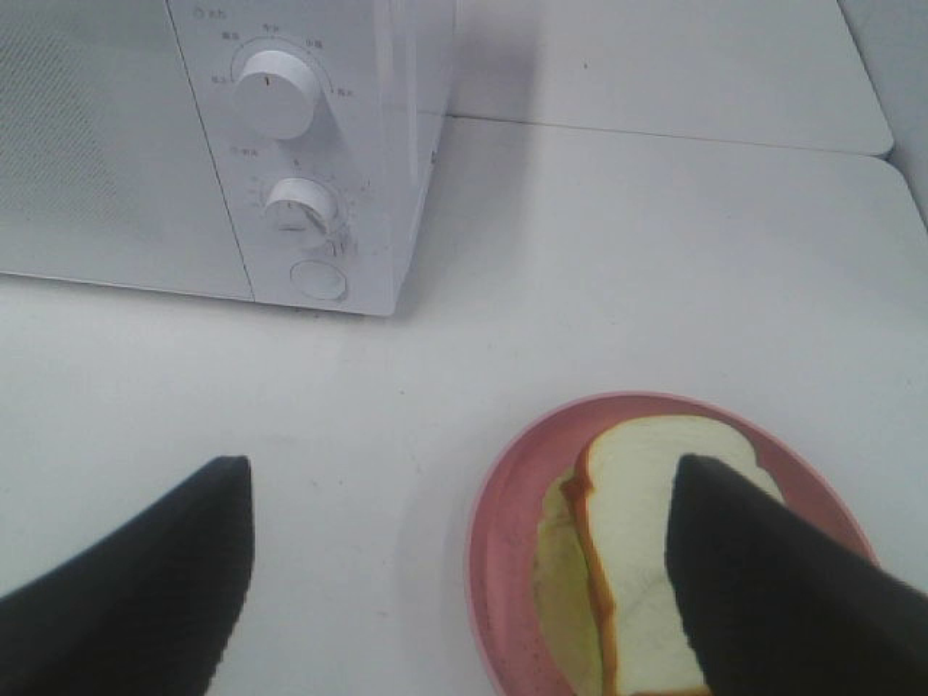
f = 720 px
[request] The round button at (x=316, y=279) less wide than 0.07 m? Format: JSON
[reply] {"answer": true}
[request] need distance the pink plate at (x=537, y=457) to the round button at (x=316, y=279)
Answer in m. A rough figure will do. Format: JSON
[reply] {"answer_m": 0.17}
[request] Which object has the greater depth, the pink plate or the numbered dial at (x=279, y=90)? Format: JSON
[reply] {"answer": "pink plate"}
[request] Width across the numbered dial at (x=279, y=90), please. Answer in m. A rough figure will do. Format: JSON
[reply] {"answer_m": 0.04}
